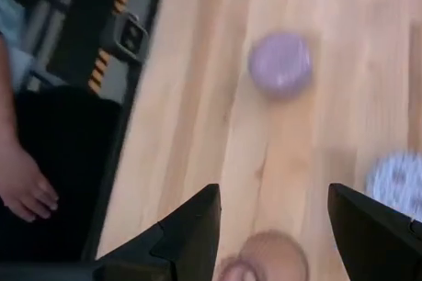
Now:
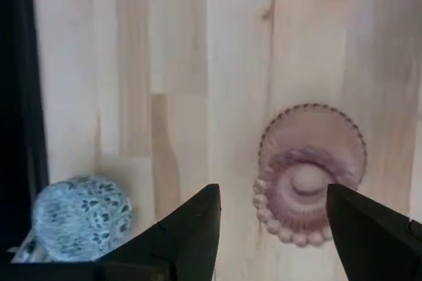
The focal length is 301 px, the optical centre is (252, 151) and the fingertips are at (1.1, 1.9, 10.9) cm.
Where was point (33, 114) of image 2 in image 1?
[100, 211]
